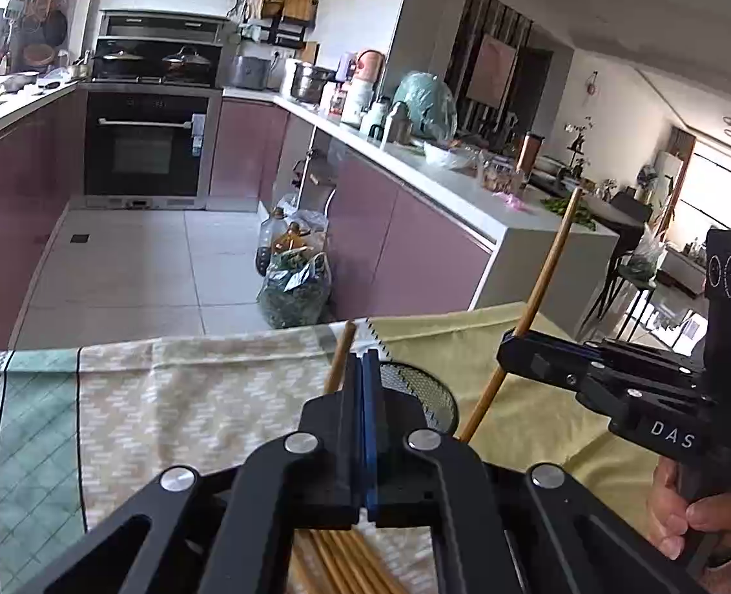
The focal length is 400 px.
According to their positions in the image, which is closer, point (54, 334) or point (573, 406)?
point (573, 406)

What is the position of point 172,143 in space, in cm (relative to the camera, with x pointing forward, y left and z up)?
(204.2, 115.8, 89.8)

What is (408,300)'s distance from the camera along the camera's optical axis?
3.812 ft

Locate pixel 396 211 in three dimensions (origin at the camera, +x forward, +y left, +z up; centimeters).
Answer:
(118.2, -9.5, 25.8)

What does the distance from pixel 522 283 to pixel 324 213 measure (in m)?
1.125

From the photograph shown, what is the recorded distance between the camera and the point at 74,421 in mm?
270

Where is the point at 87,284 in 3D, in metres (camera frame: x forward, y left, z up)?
(1.476, 1.250, 0.028)

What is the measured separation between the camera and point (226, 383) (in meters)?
0.377

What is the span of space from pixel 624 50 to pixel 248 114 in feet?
13.251

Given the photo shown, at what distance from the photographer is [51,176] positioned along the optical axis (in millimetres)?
1499

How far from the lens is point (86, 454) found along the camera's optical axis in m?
0.251

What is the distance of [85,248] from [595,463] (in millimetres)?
2189

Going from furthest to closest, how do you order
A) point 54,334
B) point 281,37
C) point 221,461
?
point 281,37 → point 54,334 → point 221,461

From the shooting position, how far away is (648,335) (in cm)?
343.7

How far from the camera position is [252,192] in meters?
2.496

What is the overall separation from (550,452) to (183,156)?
7.894 feet

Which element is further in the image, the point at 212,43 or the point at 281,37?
the point at 281,37

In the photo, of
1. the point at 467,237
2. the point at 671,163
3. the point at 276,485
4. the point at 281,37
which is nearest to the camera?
the point at 276,485

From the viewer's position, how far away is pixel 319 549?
0.839 feet

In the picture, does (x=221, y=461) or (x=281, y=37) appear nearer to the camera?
(x=221, y=461)

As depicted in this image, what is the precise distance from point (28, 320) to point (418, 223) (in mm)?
1534

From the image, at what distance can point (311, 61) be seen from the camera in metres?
2.405

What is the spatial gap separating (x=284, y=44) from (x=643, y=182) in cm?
628.7
